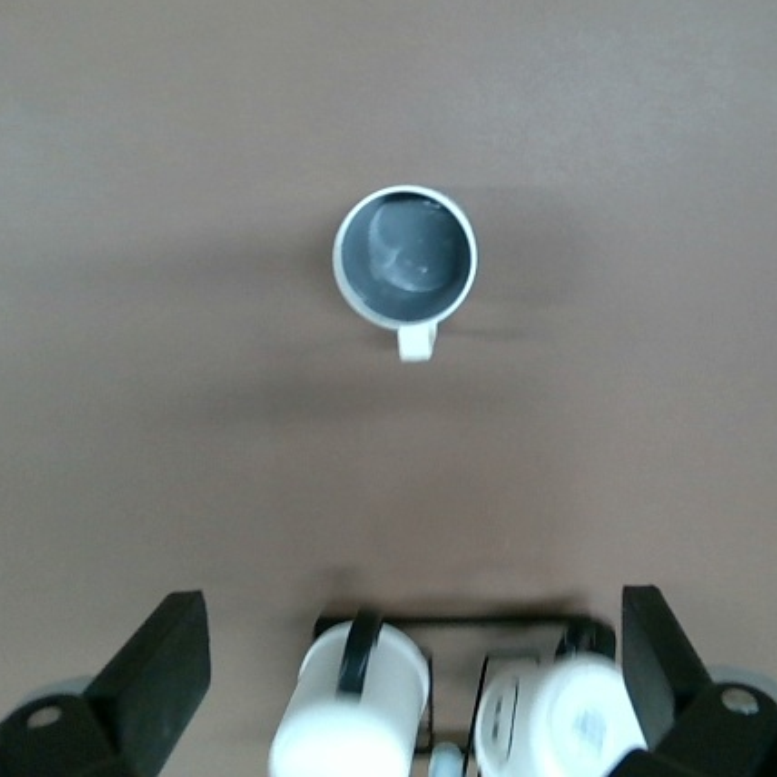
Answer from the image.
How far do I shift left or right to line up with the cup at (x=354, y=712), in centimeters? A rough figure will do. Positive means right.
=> -5
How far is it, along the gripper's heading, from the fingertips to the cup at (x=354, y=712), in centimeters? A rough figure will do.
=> 24
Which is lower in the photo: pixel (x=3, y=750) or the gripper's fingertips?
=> pixel (x=3, y=750)
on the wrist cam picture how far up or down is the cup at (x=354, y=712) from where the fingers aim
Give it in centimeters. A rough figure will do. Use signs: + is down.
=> 20
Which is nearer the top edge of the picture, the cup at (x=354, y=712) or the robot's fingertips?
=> the robot's fingertips
